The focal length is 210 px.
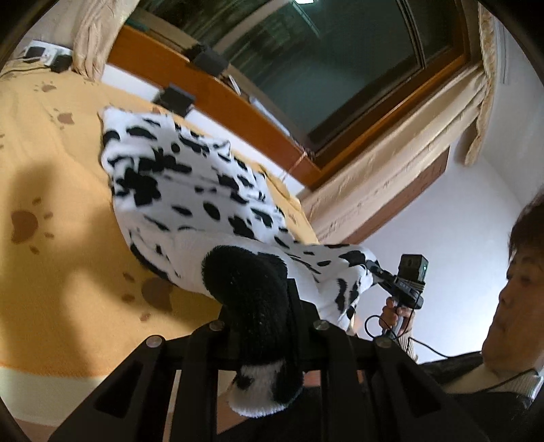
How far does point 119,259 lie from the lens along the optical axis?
0.177 m

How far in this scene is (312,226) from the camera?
1.102m

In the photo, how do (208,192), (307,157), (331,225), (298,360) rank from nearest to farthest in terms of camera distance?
1. (298,360)
2. (208,192)
3. (307,157)
4. (331,225)

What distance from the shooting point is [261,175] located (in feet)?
2.038

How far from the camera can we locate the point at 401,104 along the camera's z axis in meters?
0.768

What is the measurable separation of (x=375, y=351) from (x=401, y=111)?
118.4 cm

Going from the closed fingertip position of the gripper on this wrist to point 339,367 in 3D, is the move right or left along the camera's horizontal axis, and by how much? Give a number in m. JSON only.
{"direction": "right", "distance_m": 0.024}

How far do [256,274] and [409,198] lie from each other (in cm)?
233.1

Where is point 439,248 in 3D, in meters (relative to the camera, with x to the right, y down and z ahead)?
(1.845, 0.187, 1.697)

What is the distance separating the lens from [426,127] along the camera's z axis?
2.488ft

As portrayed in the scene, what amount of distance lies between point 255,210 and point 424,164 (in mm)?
1137

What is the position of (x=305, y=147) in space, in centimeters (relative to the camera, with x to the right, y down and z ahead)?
(17.8, -40.1, 93.9)

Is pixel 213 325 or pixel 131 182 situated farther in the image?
pixel 131 182

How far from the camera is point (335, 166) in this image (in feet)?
3.263

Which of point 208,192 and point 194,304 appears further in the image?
point 208,192

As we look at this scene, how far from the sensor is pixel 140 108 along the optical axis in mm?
384

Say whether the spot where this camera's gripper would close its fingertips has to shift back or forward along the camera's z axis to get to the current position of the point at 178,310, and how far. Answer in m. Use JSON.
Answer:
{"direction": "forward", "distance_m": 0.068}

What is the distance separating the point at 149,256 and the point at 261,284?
5.95 inches

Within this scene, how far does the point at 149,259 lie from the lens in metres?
0.184

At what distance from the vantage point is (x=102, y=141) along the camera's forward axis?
234 millimetres

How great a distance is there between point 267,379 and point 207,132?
0.707 meters

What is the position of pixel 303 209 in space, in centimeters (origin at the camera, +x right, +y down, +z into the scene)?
(18.5, -11.3, 108.3)

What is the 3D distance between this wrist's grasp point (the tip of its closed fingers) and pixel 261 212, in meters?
0.385

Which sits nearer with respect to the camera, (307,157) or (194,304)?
(194,304)

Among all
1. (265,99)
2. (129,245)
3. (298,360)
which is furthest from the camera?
(265,99)

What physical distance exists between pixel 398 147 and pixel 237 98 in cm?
82.8

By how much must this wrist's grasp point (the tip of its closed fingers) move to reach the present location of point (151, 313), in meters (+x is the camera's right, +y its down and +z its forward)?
(-0.114, 0.046, 0.041)
